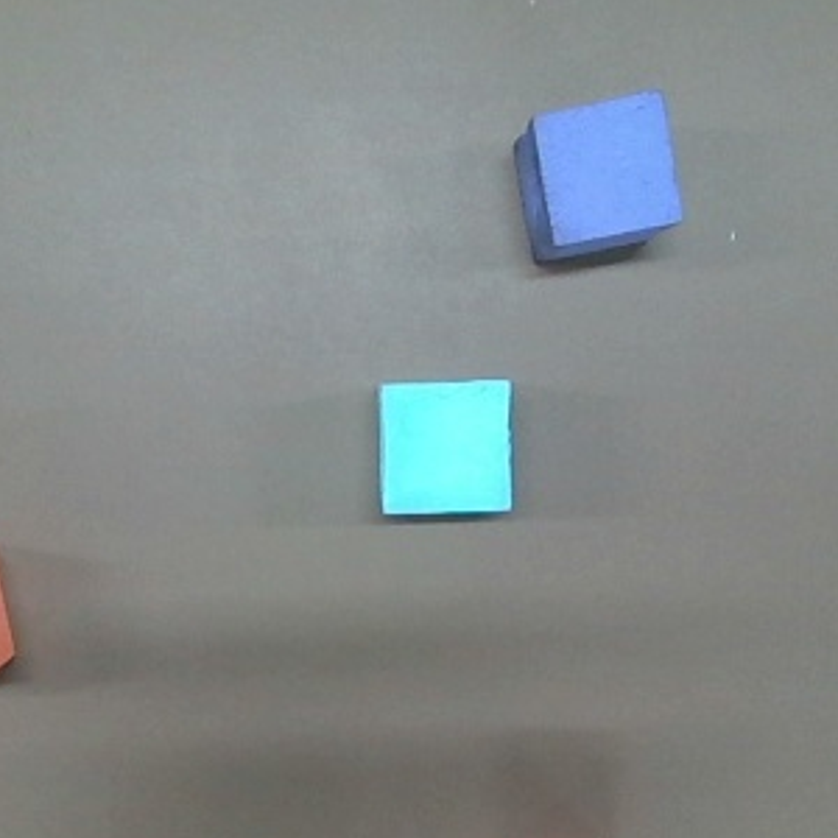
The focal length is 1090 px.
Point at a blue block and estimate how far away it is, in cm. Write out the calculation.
Position in the image: (593, 163)
Edge pixels: (584, 107), (613, 250)
Apparent size = sqrt((613 - 584)^2 + (250 - 107)^2) = 146 px
Actual size ≈ 6.4 cm
Distance from the camera = focal length * actual size / apparent size = 1090 * 6.4 / 146 = 47.8 cm
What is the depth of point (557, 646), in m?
0.571
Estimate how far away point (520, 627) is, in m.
0.570
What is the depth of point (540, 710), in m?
0.575
